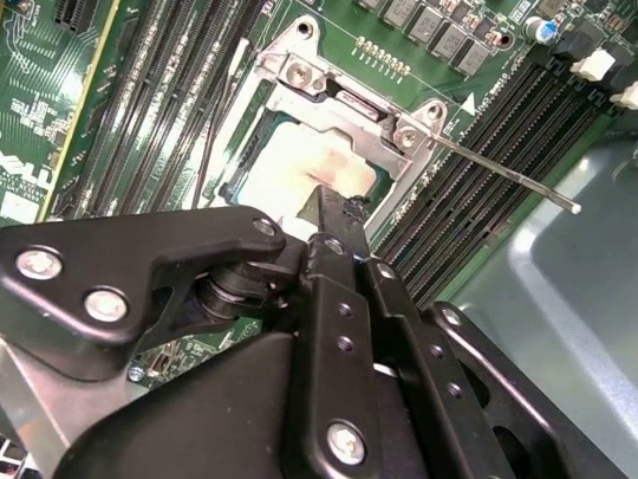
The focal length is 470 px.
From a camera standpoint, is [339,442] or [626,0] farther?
[626,0]

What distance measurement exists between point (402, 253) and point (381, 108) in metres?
0.07

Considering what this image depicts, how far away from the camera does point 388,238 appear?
0.20 m

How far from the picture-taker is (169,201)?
0.18 m

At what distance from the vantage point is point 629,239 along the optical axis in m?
0.17

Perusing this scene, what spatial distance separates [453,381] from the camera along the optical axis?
0.290 ft

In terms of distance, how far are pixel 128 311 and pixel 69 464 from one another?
2.2cm

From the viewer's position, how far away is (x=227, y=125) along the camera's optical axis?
0.562 ft

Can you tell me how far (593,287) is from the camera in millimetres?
168

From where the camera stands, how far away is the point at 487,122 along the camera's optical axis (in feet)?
0.57

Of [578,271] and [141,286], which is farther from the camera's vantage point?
[578,271]

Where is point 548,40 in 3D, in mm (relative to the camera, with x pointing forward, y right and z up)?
(162, 78, 68)

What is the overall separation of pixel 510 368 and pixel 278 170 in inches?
4.08

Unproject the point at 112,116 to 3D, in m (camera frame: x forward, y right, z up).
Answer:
(0.163, -0.074, 0.044)

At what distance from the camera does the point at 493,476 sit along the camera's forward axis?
0.07m

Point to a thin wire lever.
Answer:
(520, 179)

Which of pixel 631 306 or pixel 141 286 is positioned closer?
pixel 141 286
